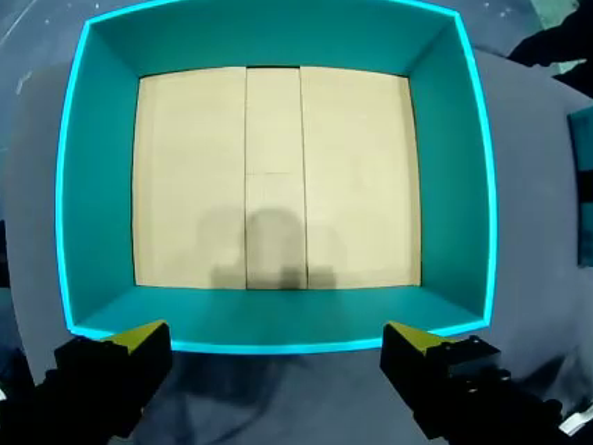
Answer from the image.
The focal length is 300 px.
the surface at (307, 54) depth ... 0.30m
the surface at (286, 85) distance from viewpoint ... 0.33m
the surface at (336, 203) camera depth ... 0.33m
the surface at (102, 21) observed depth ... 0.19m
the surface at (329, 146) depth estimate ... 0.33m
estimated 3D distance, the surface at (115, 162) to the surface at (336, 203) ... 0.26m
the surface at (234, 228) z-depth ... 0.33m
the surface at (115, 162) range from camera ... 0.28m
